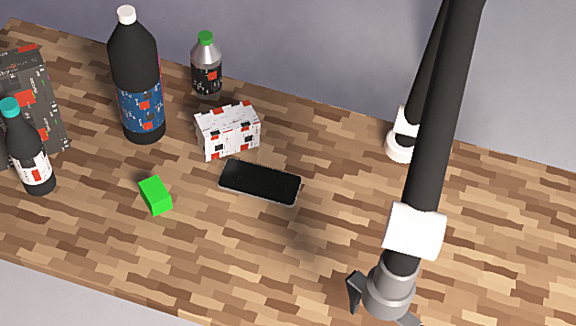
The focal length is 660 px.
1. Could you estimate how far the box at (x=227, y=130) is from the camera? Use feet. No need to be exact.
approx. 4 ft
2. What's the camera's distance to the phone at (x=260, y=182)? Use feet. No need to be exact.
approx. 4 ft
3. I need to know: is the surface at (x=133, y=324) over 9 ft from the camera? True or false?
false
